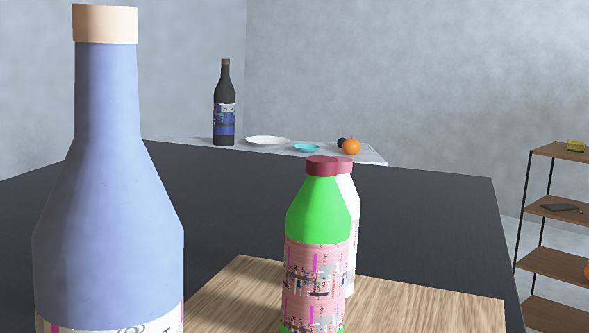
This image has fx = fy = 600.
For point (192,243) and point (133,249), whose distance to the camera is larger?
point (192,243)
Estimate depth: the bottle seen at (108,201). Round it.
about 28 cm
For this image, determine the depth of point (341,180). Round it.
about 64 cm
